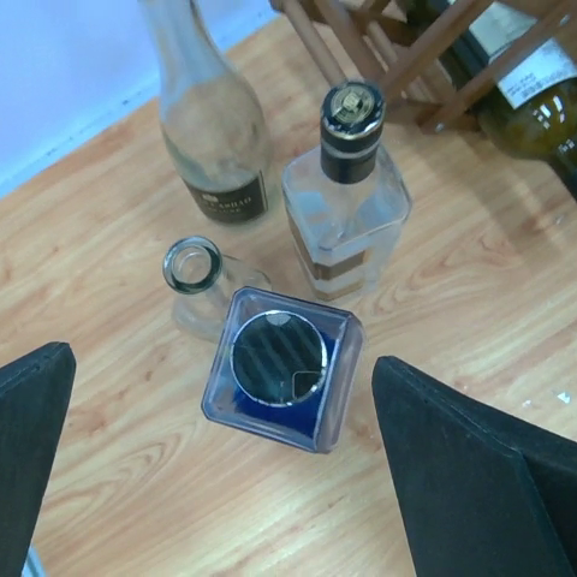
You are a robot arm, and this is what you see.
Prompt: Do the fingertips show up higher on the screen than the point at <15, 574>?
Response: yes

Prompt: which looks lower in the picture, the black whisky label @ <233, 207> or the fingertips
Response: the fingertips

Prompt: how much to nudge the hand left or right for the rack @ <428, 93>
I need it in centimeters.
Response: 15.9 to the right

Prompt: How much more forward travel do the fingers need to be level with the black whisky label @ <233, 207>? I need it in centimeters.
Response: 26.5

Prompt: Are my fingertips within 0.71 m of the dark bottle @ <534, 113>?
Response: yes

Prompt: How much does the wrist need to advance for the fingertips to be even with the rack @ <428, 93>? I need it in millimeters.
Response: 310

